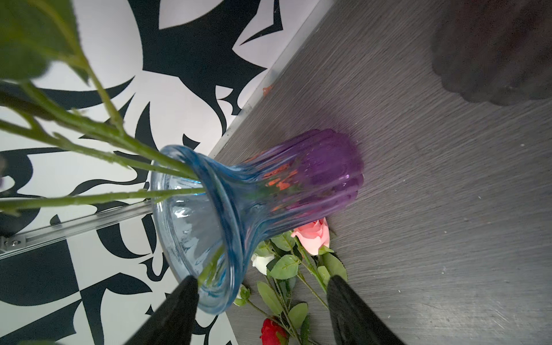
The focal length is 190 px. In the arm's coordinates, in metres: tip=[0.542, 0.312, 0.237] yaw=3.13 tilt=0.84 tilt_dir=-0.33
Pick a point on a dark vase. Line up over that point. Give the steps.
Dark vase: pixel (491, 43)
Spot straight below the gripper: (387, 188)
Error right in the image ≈ 0.060 m
Error up in the image ≈ 0.134 m
Image right, in the arm's axes = (cos(yaw), sin(yaw)) = (cos(3.13), sin(3.13)) = (-1.000, 0.012)
Image up, in the arm's axes = (-sin(yaw), cos(yaw)) = (-0.012, -1.000)
Move = error right × image right + error up × image up = 0.060 × (-1.000, 0.012) + 0.134 × (-0.012, -1.000) = (-0.062, -0.133) m
Goal = tip + move = (0.542, 0.312) + (-0.062, -0.133) = (0.480, 0.179) m
Distance to move = √((-0.062)² + (-0.133)²) = 0.147 m
Lined up before moving (within 0.02 m)? 0.147 ≥ 0.02, so no
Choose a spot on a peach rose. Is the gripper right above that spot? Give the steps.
Peach rose: pixel (313, 233)
Spot straight below the gripper: (387, 188)
Error right in the image ≈ -0.071 m
Error up in the image ≈ -0.067 m
Image right, in the arm's axes = (cos(yaw), sin(yaw)) = (cos(3.13), sin(3.13)) = (-1.000, 0.012)
Image up, in the arm's axes = (-sin(yaw), cos(yaw)) = (-0.012, -1.000)
Move = error right × image right + error up × image up = -0.071 × (-1.000, 0.012) + (-0.067) × (-0.012, -1.000) = (0.072, 0.066) m
Goal = tip + move = (0.542, 0.312) + (0.072, 0.066) = (0.614, 0.378) m
Distance to move = √(0.072² + 0.066²) = 0.098 m
Lined up (within 0.02 m)? 0.098 ≥ 0.02, so no
